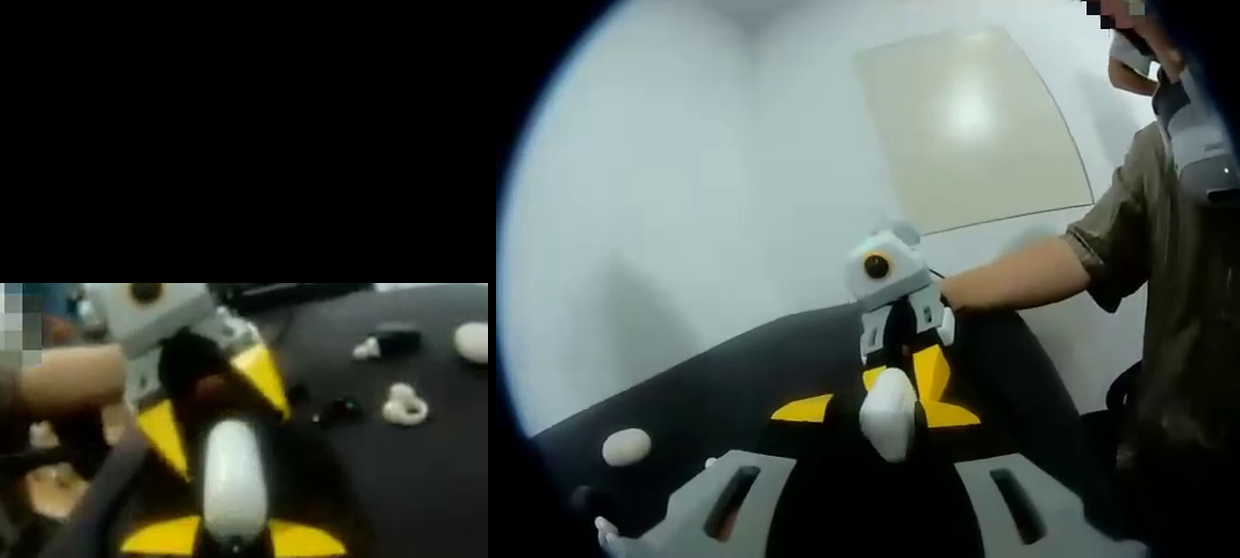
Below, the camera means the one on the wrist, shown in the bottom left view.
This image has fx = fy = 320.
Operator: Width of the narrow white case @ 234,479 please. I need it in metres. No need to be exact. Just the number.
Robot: 0.02
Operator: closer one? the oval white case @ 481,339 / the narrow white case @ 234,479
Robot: narrow white case
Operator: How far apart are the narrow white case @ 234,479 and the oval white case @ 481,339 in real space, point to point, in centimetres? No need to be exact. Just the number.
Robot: 25
